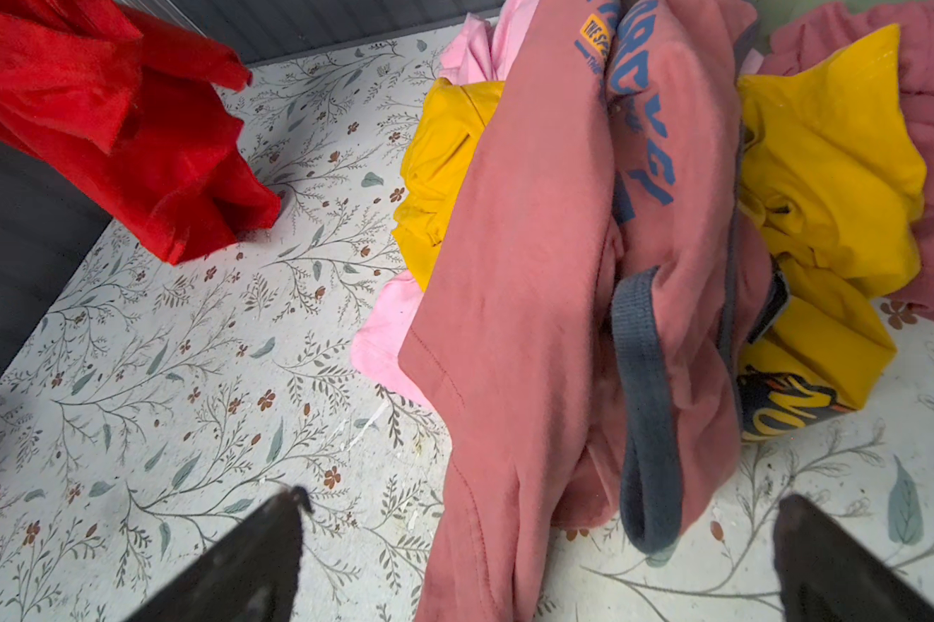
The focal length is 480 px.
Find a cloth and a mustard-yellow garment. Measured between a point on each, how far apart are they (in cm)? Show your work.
Cloth: at (509, 351), depth ≈ 23.4 cm
Mustard-yellow garment: at (457, 110), depth ≈ 35.1 cm
Offset across the image ≈ 15.0 cm
Depth offset = 35.1 - 23.4 = 11.7 cm
Total distance = √(offset across the image² + depth offset²) = √(15.0² + 11.7²) = 19.0 cm
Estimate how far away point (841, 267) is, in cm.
24.2
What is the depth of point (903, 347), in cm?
24.8
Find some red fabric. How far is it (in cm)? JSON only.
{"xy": [14, 45], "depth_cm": 30.7}
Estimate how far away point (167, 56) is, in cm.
37.9
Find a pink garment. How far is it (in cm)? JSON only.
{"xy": [376, 342], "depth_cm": 37.0}
